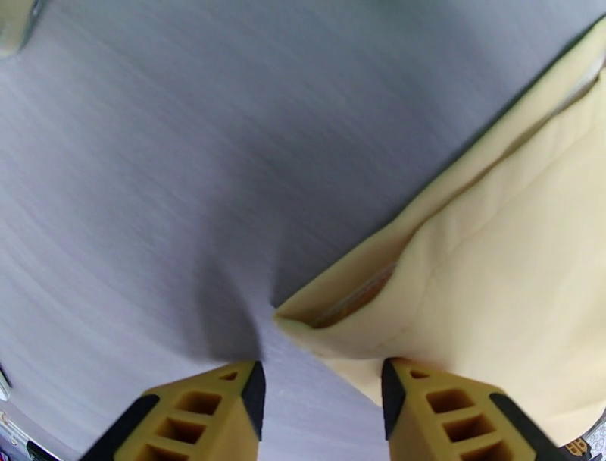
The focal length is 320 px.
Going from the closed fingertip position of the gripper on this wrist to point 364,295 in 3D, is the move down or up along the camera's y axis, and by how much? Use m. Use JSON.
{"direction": "up", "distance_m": 0.028}

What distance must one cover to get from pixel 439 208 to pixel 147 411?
0.301ft

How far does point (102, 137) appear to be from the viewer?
0.064m

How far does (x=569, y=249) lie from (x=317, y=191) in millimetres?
116

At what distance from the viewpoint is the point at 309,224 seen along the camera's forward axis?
0.081m

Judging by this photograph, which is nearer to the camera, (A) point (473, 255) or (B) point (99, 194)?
(B) point (99, 194)

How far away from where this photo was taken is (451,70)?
0.071 meters

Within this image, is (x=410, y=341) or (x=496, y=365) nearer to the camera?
(x=410, y=341)

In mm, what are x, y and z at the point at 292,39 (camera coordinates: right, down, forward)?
(-5, -42, 64)

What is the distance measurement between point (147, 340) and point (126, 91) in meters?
0.075

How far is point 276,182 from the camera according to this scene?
0.076 m

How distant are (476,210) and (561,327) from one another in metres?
0.113

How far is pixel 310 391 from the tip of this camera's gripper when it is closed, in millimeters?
19

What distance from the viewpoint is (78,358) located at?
87 mm

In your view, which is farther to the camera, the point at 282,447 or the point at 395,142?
the point at 282,447

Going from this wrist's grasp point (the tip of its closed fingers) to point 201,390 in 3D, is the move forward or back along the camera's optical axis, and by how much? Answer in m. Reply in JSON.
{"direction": "back", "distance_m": 0.023}

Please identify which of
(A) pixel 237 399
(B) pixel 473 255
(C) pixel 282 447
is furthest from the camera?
(C) pixel 282 447

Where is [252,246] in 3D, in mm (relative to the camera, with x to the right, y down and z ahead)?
(-15, 5, 81)

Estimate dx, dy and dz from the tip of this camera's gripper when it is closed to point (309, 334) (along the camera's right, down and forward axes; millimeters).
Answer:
(-3, -17, -2)

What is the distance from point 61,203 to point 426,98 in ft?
0.341

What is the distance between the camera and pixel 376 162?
77 millimetres

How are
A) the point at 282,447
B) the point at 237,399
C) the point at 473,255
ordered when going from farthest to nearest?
the point at 282,447 → the point at 473,255 → the point at 237,399

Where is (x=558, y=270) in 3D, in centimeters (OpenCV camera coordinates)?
(10.8, 2.0, 10.5)

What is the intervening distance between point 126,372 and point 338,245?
0.090 metres

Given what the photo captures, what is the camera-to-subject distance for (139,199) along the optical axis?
71mm

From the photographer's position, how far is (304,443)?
11.9 cm

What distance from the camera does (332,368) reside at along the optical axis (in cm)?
9.9
